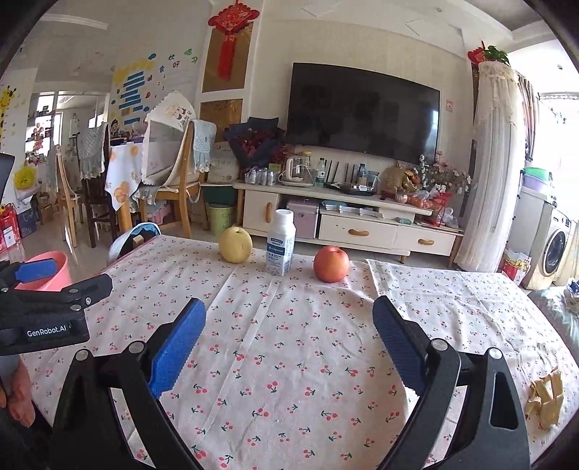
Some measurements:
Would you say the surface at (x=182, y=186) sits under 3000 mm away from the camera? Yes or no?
Yes
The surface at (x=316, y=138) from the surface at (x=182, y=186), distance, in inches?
Roughly 41.0 in in a straight line.
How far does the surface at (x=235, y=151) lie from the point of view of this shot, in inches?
Around 59.9 in.
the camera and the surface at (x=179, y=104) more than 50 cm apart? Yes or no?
Yes
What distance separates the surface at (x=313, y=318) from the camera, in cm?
Depth: 36.1 cm.
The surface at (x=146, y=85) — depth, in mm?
1598 mm from the camera.
